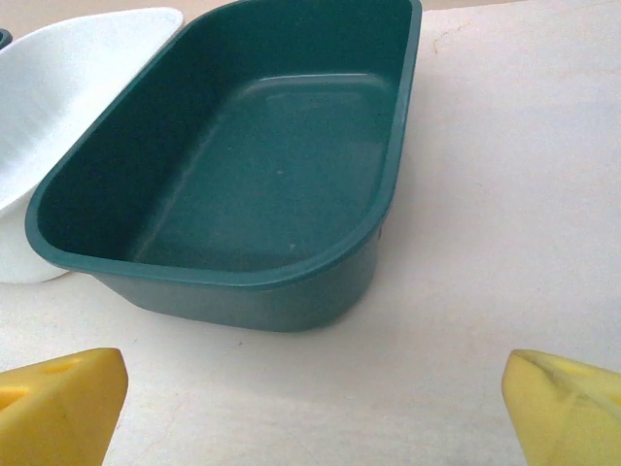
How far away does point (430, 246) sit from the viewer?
196mm

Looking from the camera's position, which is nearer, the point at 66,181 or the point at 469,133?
the point at 66,181

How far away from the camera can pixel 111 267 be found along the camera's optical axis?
138 mm

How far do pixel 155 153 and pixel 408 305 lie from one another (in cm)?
17.9

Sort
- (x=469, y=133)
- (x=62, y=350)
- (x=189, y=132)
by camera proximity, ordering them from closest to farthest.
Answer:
(x=62, y=350), (x=469, y=133), (x=189, y=132)

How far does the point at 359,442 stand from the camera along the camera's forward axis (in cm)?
14.5

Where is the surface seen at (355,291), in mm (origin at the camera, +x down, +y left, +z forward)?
(26, -19, 167)

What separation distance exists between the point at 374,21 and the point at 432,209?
5.88 inches

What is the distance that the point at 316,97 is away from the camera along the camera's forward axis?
0.296 m

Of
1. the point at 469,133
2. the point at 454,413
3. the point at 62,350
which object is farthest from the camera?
the point at 469,133

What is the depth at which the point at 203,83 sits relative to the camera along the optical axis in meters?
0.285

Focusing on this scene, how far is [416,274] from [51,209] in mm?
174

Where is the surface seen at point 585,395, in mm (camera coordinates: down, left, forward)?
(30, -50, 69)

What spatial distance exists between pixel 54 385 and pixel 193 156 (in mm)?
219

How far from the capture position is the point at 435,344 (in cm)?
16.3

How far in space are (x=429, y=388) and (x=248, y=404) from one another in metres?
0.075

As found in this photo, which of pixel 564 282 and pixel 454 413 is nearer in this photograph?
pixel 454 413

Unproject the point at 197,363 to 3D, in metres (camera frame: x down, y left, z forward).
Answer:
(0.061, 0.052, 0.176)

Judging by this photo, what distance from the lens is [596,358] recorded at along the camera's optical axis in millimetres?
149

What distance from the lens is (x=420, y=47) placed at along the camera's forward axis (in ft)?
1.072

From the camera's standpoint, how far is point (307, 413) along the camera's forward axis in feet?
0.508

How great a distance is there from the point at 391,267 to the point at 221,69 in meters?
0.212
